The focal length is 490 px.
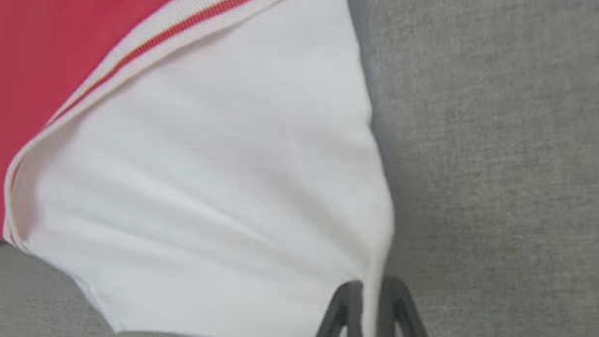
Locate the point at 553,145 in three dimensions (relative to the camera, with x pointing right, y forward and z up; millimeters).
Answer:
(62, 112, 6)

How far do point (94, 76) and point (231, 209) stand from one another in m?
0.066

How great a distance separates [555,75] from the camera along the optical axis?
112 millimetres

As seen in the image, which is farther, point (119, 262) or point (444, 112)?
point (119, 262)

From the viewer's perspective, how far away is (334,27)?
0.422 ft

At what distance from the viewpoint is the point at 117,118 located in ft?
0.530

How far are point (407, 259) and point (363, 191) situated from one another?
0.98 inches

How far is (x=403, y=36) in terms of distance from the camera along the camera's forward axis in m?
0.132

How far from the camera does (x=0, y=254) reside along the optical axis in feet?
0.727

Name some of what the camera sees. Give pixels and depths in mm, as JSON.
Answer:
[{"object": "white sleeve", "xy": [208, 193], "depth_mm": 145}]

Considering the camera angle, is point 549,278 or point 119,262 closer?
point 549,278

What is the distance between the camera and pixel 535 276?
0.114 metres

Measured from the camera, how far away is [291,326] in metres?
0.137

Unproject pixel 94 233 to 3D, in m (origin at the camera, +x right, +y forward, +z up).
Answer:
(-0.067, 0.169, -0.022)

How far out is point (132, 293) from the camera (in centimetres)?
16.6

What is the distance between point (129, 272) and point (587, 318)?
0.454 feet

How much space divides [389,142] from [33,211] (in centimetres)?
12.7
